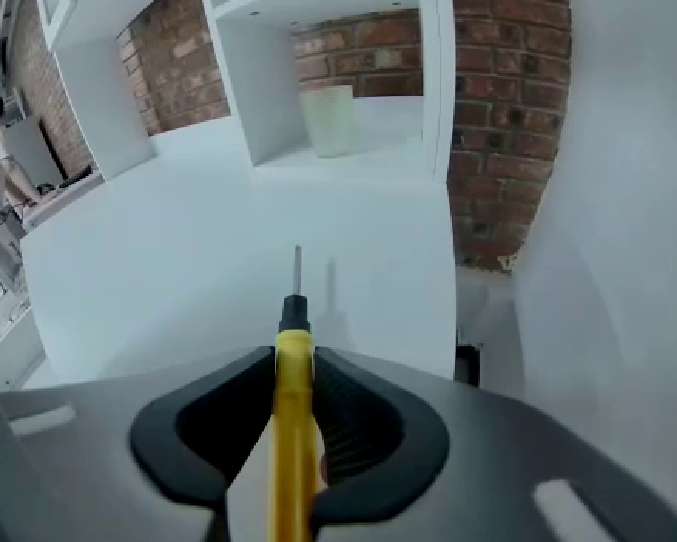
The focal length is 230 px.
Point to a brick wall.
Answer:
[508, 23]

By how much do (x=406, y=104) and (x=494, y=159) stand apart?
0.285m

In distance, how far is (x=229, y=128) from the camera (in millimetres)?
548

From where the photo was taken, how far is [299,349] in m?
0.111

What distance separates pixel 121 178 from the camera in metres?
0.542

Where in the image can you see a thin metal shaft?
(296, 271)

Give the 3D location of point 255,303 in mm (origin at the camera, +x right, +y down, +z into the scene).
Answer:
(-62, 25, 168)

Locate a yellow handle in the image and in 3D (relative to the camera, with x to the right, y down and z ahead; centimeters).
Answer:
[292, 447], at (-1.8, 8.1, 9.4)

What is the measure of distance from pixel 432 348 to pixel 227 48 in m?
0.416

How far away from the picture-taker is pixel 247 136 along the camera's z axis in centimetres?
30.9

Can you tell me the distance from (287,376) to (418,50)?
0.618 m

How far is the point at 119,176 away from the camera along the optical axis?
22.26 inches

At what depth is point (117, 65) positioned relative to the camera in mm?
411

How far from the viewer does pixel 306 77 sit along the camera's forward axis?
1.551 ft

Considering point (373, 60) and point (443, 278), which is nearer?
point (443, 278)

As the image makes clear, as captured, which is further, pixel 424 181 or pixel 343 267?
pixel 424 181

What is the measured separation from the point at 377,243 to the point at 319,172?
16.8 centimetres

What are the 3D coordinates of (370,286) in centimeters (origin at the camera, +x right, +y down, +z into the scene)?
(2.4, 1.1, 17.3)

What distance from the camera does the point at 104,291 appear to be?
0.593ft

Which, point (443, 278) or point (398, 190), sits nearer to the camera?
point (443, 278)
